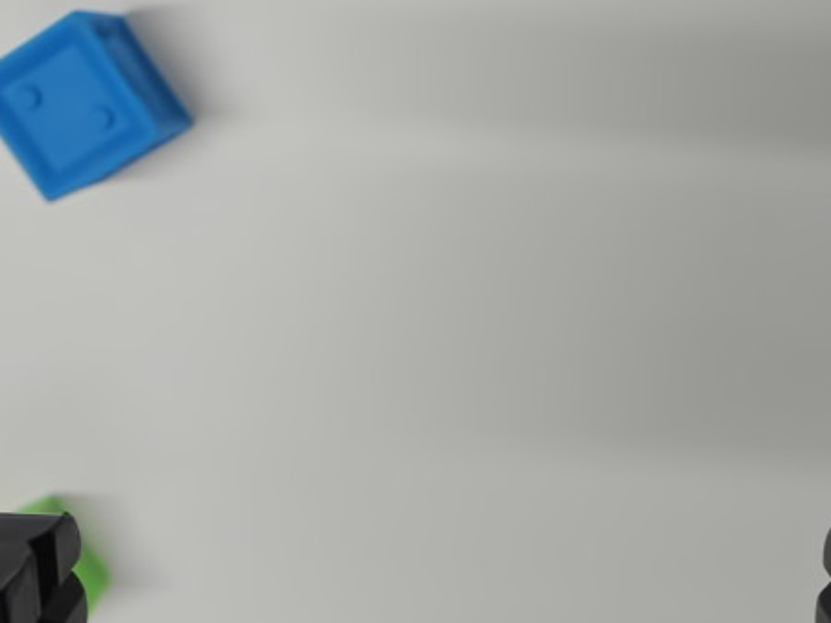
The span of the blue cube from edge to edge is seven centimetres.
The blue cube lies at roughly thirty-six centimetres from the camera.
